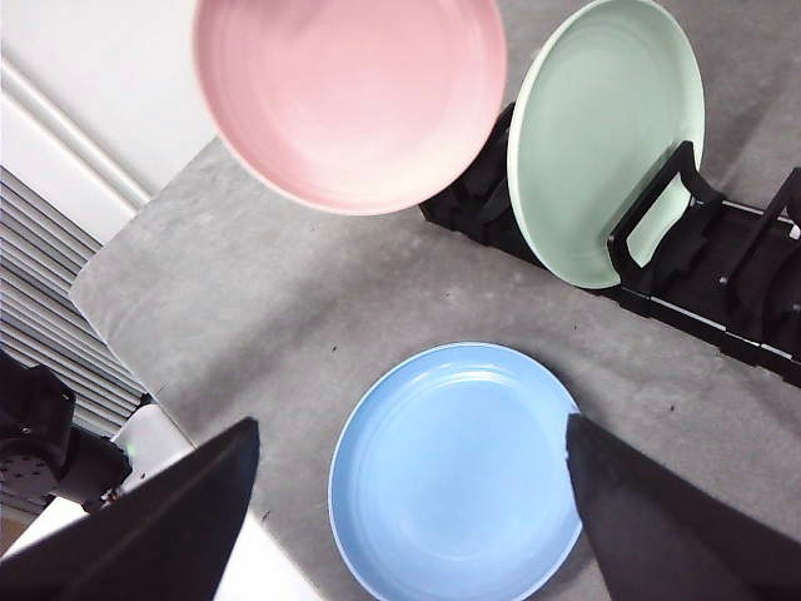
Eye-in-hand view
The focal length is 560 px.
<question>which is closer to the gripper fingertips, the pale green plate located at [610, 99] or the blue plate located at [452, 506]?</question>
<answer>blue plate</answer>
<question>If we moved the rack located at [707, 287] instead of the camera, which way sideways would it need to go to be horizontally centred in the photo?</question>
<answer>left</answer>
<question>Regarding the picture, is the rack located at [707, 287] down or up from the pale green plate located at [610, 99]?</question>
<answer>down</answer>
<question>is the pink plate located at [357, 105] on the left or right of the robot's hand in this shot?</question>
<answer>left</answer>
<question>To narrow the gap to the pink plate located at [357, 105], which vertical direction should the gripper move in the picture?</question>
<answer>up</answer>
